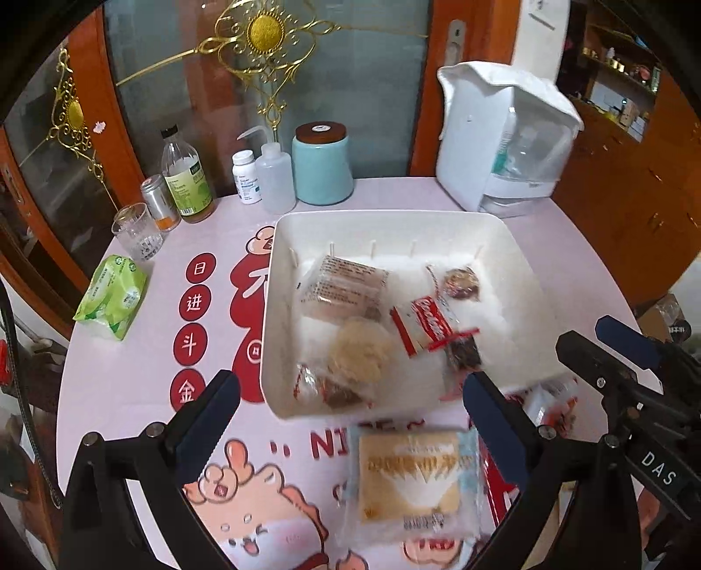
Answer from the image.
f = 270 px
Q: Going by depth from the camera, is the surface at (x=248, y=300) the nearer one relative to the surface at (x=539, y=240)?
1. No
2. Yes
A: 2. Yes
Q: Which is nearer to the camera, would you say: the surface at (x=228, y=455) or the surface at (x=430, y=345)?
1. the surface at (x=430, y=345)
2. the surface at (x=228, y=455)
A: 2. the surface at (x=228, y=455)
Q: Check whether the surface at (x=214, y=116) lies at a greater depth than the surface at (x=412, y=378).
1. Yes
2. No
A: 1. Yes
Q: Please compute the straight-line distance between the surface at (x=228, y=455) and the surface at (x=214, y=116).
1. 2.480 metres
2. 1.168 metres
3. 0.259 metres
4. 0.550 metres
A: 4. 0.550 metres
